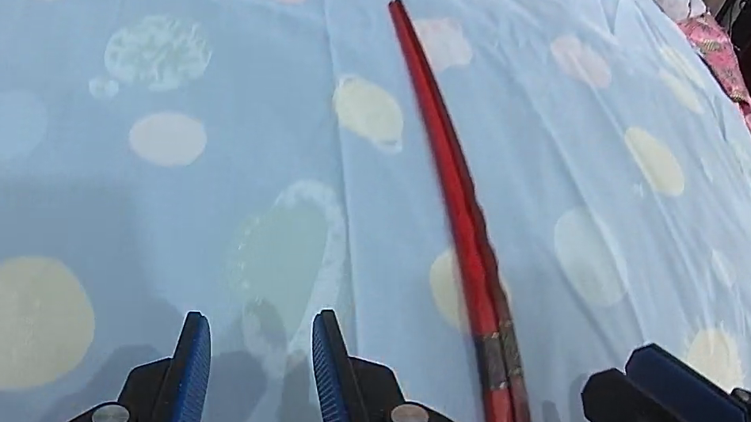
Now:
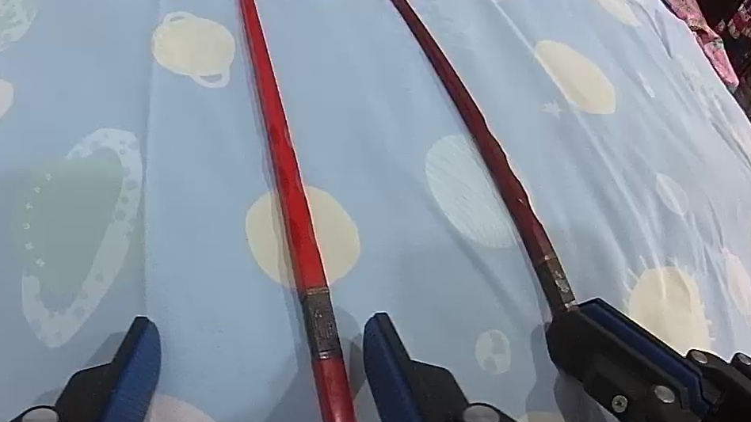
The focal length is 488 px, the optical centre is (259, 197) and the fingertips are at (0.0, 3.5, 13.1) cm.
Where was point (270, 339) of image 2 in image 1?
[449, 376]
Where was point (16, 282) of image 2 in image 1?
[235, 318]
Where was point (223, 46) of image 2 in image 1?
[393, 113]
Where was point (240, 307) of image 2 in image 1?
[424, 348]
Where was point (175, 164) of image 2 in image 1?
[368, 220]
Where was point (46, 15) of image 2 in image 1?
[219, 56]
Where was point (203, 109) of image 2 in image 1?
[386, 171]
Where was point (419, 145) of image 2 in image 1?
[549, 218]
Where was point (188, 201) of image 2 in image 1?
[386, 254]
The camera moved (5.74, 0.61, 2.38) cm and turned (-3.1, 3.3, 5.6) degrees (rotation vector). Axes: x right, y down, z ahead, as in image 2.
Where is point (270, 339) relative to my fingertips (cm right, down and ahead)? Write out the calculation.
In image 1: (449, 376)
Lens distortion: too large to triangulate
Estimated depth ~ 12.6 cm
Right of the camera = (x - centre x) * depth / focal length = (270 - 259) * 12.6 / 488 = 0.3 cm
Down from the camera = (y - centre y) * depth / focal length = (339 - 197) * 12.6 / 488 = 3.7 cm
From the fingertips = (right, down, depth) - fingertips = (0.3, 3.7, 12.6) - (0.0, 3.5, 13.1) = (0.3, 0.2, -0.5) cm
Between the fingers? yes
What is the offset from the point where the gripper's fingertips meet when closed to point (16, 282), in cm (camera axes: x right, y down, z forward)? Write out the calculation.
In image 1: (235, 318)
Lens distortion: too large to triangulate
Estimated depth ~ 12.6 cm
Right of the camera ~ -7.0 cm
Down from the camera ~ 2.4 cm
From the fingertips = (right, down, depth) - fingertips = (-7.0, 2.4, 12.6) - (0.0, 3.5, 13.1) = (-7.0, -1.1, -0.5) cm
Between the fingers? no
